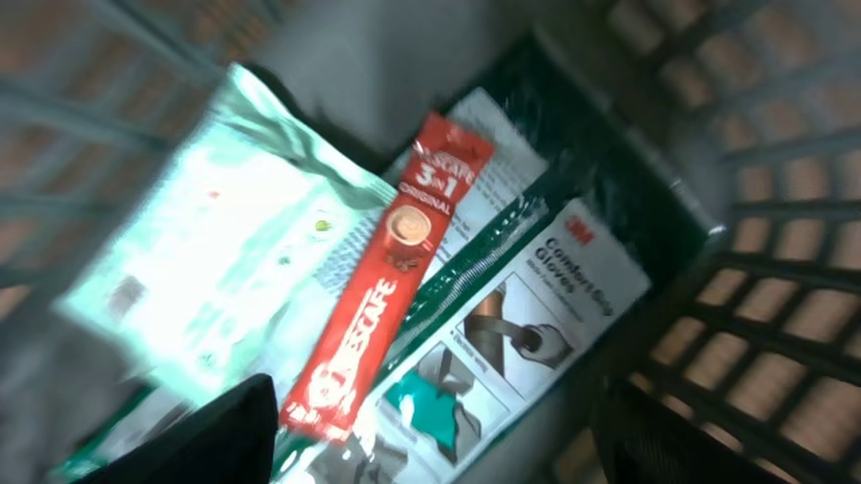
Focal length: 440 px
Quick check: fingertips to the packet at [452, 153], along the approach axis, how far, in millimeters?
The along-axis distance from the fingertips to the packet at [452, 153] works out to 126 millimeters.
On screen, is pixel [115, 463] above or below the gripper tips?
In the camera image, pixel [115, 463] is below the gripper tips.
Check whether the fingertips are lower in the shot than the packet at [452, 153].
Yes.
